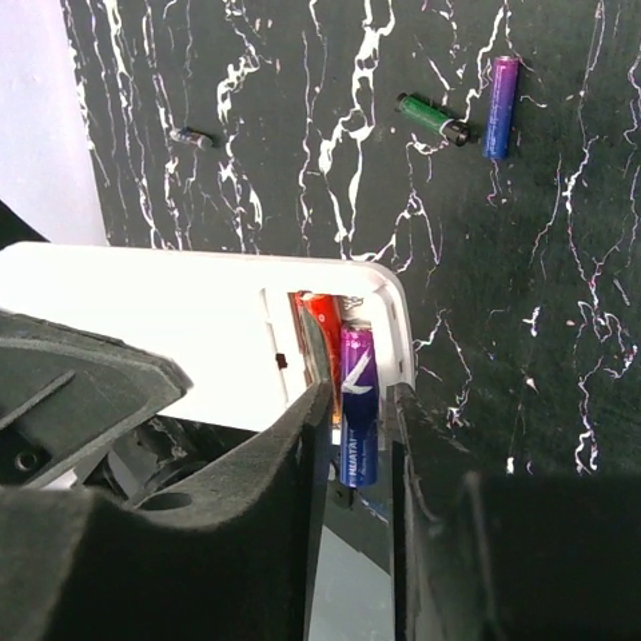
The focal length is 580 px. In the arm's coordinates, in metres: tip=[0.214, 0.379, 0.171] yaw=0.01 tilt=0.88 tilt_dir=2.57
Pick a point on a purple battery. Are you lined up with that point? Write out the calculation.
Purple battery: pixel (504, 66)
Where the gripper would land if lowered vertically: (356, 394)
Gap right in the image ≈ -0.057 m (as if seen from straight overhead; perspective puts the point's pixel right of the landing spot)
Gap up in the image ≈ 0.076 m
Image right, in the arm's axes = (cos(yaw), sin(yaw)) = (cos(0.01), sin(0.01)) = (1.000, 0.010)
Image up, in the arm's axes = (-sin(yaw), cos(yaw)) = (-0.010, 1.000)
Move = gap right × image right + gap up × image up = -0.057 × (1.000, 0.010) + 0.076 × (-0.010, 1.000) = (-0.058, 0.075) m
Goal = tip + move = (0.214, 0.379) + (-0.058, 0.075) = (0.156, 0.454) m
Length of the move = √((-0.058)² + 0.075²) = 0.095 m
Lined up (within 0.02 m)? 0.095 ≥ 0.02, so no
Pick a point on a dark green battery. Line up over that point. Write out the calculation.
Dark green battery: pixel (418, 110)
Where the gripper would land if lowered vertically: (356, 394)
Gap right in the image ≈ -0.103 m (as if seen from straight overhead; perspective puts the point's pixel right of the landing spot)
Gap up in the image ≈ 0.056 m
Image right, in the arm's axes = (cos(yaw), sin(yaw)) = (cos(0.01), sin(0.01)) = (1.000, 0.010)
Image up, in the arm's axes = (-sin(yaw), cos(yaw)) = (-0.010, 1.000)
Move = gap right × image right + gap up × image up = -0.103 × (1.000, 0.010) + 0.056 × (-0.010, 1.000) = (-0.104, 0.055) m
Goal = tip + move = (0.214, 0.379) + (-0.104, 0.055) = (0.110, 0.434) m
Length of the move = √((-0.104)² + 0.055²) = 0.118 m
Lined up already (within 0.02 m)? 0.118 ≥ 0.02, so no
